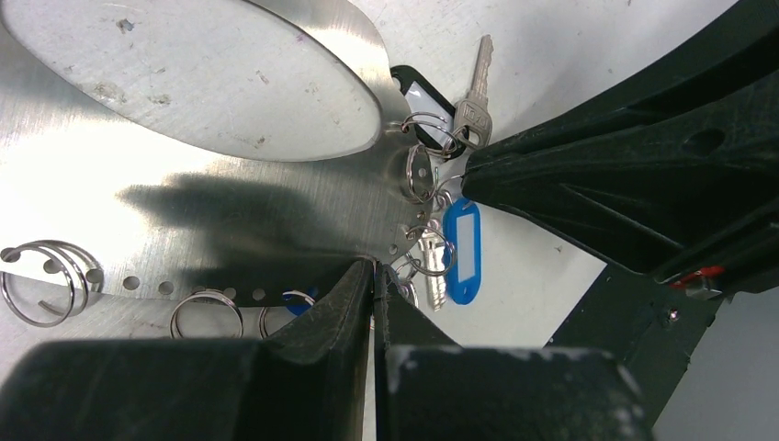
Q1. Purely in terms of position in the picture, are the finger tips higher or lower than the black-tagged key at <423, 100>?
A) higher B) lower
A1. B) lower

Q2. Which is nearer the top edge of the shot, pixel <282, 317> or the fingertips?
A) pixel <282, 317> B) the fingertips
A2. B) the fingertips

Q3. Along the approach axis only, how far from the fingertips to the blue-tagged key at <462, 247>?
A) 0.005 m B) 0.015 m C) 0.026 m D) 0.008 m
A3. C) 0.026 m

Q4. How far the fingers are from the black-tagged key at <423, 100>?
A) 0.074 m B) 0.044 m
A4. A) 0.074 m

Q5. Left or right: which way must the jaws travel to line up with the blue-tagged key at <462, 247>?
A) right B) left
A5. A) right

